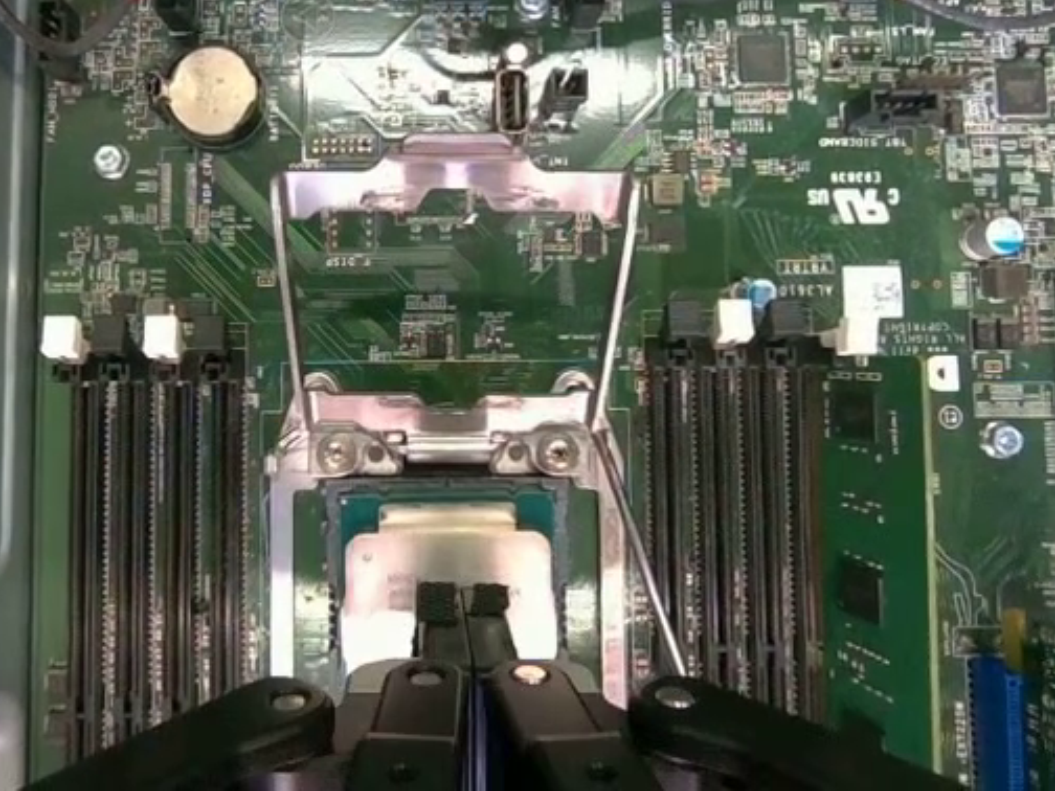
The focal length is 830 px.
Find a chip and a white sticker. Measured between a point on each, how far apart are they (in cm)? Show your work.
Chip: pixel (1022, 84), depth: about 18.4 cm
White sticker: pixel (873, 287), depth: about 18.1 cm
Offset across the image: about 5.7 cm
Depth offset = 18.4 - 18.1 = 0.3 cm
Distance = sqrt(offset across the image^2 + depth offset^2) = sqrt(5.7^2 + 0.3^2) = 5.7 cm
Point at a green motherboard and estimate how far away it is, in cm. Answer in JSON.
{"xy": [777, 227], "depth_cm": 18.3}
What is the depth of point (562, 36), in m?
0.19
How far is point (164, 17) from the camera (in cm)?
17.9
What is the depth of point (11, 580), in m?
0.17
